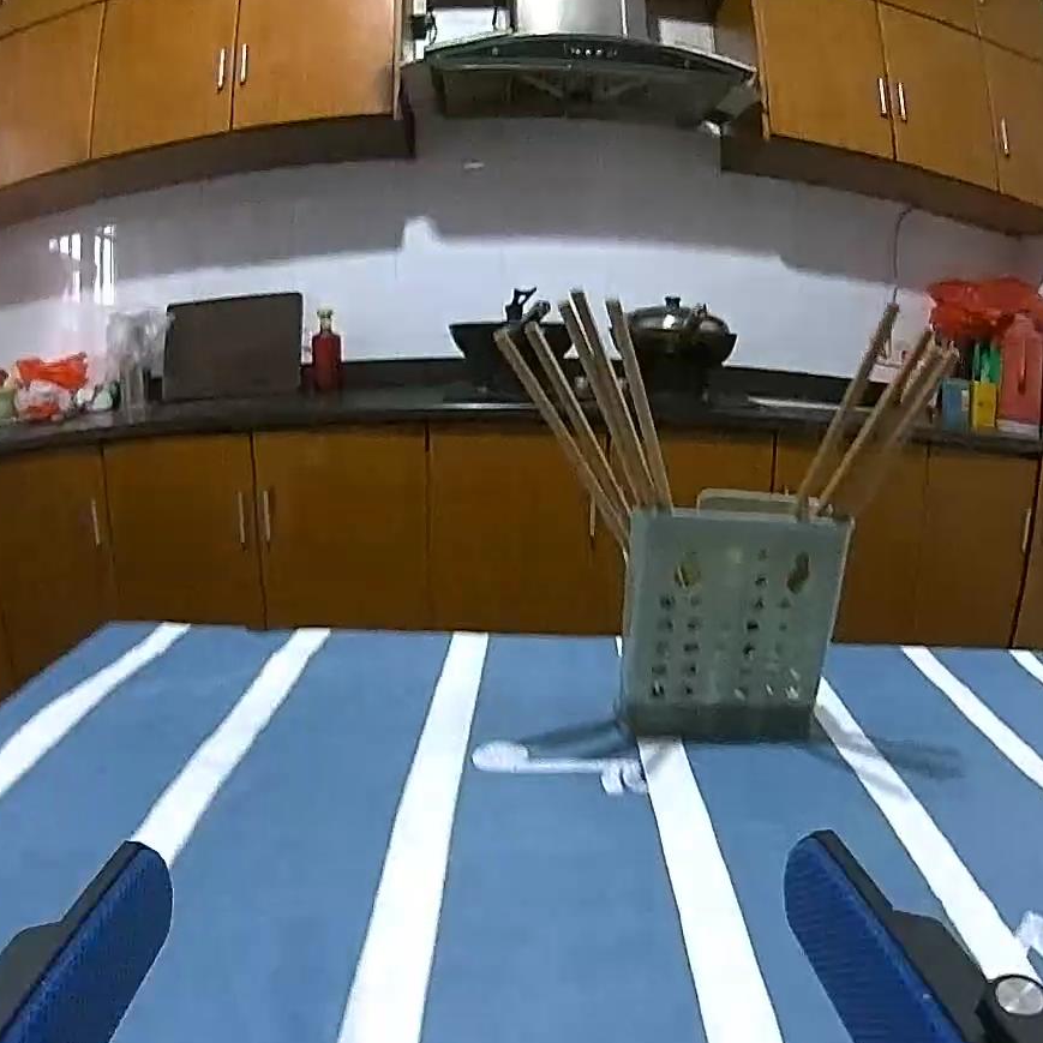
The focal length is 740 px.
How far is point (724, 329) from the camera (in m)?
1.605
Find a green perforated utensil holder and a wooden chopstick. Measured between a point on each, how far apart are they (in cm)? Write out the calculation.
Green perforated utensil holder: at (731, 580), depth ≈ 40.7 cm
Wooden chopstick: at (658, 466), depth ≈ 38.1 cm
Gap in the image plane ≈ 7.6 cm
Depth gap = 40.7 - 38.1 = 2.6 cm
Distance = √(gap in the image plane² + depth gap²) = √(7.6² + 2.6²) = 8.0 cm
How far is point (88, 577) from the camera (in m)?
1.599
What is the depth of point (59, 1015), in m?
0.071
